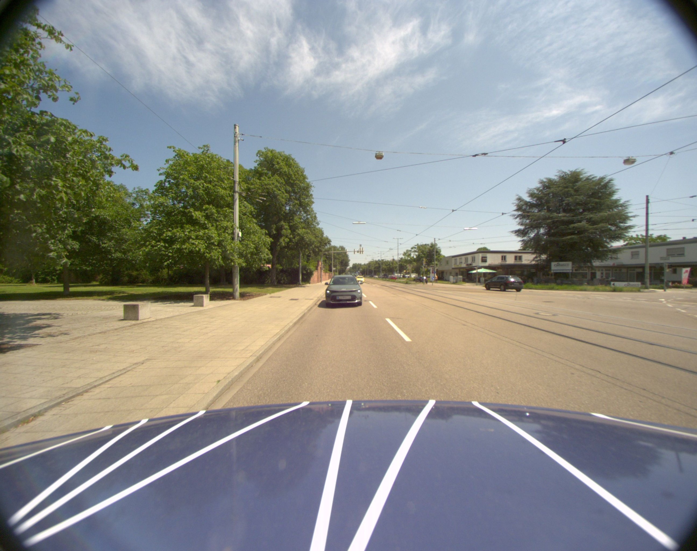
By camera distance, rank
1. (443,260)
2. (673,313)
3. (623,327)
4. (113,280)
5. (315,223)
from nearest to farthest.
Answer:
(623,327)
(673,313)
(315,223)
(113,280)
(443,260)

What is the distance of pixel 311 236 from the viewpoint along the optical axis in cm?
2529

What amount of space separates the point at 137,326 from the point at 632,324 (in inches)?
619

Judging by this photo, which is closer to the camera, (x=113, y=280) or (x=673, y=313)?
(x=673, y=313)

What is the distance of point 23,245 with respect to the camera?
5.85 metres

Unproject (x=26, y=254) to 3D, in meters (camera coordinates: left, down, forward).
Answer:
(7.97, -0.58, 6.03)

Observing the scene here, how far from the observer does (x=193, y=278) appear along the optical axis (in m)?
31.1

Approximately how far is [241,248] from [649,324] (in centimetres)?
1750

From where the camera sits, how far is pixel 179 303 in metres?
13.1

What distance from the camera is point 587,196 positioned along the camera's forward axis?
36.1m

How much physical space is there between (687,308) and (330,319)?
17587mm

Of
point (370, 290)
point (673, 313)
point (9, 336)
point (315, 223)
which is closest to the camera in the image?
point (9, 336)

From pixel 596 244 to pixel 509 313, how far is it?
145ft

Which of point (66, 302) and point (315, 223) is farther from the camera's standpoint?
point (315, 223)

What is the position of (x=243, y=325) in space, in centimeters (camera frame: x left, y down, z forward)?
(340, 151, 786)

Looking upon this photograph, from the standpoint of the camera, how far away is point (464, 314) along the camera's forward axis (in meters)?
9.93

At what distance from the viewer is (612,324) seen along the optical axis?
812cm

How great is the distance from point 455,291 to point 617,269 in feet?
154

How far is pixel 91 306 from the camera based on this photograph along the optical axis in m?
11.4

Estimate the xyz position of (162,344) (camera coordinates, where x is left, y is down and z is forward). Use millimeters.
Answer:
(4339, 1535, 5680)

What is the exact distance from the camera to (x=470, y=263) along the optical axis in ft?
186

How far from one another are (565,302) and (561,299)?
106 inches

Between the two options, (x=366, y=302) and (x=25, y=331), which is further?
(x=366, y=302)
